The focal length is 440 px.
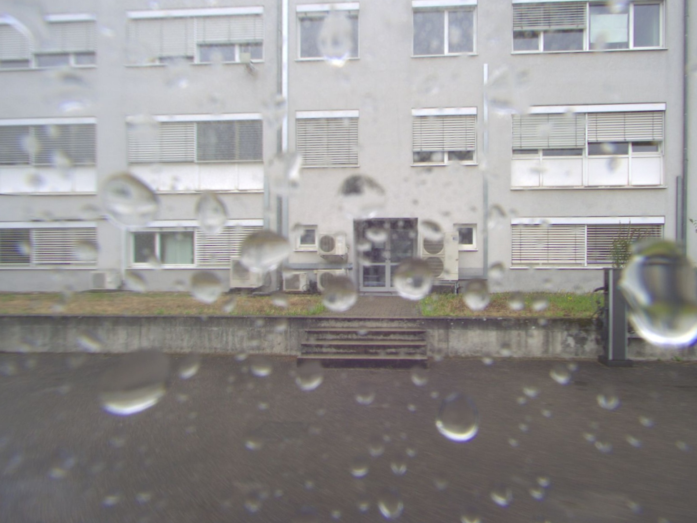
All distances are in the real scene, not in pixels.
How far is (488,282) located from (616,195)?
14.1 ft

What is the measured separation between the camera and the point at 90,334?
26.6 ft

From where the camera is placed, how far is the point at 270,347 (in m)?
7.65

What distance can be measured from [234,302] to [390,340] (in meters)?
4.70

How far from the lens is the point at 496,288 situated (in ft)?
40.7

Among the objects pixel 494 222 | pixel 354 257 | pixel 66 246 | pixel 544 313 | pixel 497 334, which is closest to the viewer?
pixel 497 334

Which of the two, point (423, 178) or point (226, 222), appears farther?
point (226, 222)

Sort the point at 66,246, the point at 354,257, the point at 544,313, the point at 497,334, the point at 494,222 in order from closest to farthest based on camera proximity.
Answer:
the point at 497,334
the point at 544,313
the point at 494,222
the point at 354,257
the point at 66,246

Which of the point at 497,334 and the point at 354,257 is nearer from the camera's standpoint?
the point at 497,334

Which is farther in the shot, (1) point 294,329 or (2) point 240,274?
(2) point 240,274

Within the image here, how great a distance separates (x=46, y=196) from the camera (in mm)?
14342

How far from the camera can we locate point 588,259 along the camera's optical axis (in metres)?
12.2

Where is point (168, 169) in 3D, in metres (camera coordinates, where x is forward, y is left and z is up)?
(14.02, 5.52, 2.73)

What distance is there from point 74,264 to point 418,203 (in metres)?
10.9

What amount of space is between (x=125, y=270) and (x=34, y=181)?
4.14 meters

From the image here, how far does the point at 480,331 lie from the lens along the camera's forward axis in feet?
23.5

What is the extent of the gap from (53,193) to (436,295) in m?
12.1

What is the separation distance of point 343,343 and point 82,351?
15.6 feet

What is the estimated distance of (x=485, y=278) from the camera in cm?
1239

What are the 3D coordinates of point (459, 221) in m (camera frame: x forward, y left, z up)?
(12.60, -3.24, 1.12)

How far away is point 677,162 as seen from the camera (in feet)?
38.7

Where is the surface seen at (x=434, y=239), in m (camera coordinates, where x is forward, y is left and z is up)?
(12.16, -2.40, 0.59)

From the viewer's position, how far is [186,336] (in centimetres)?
787
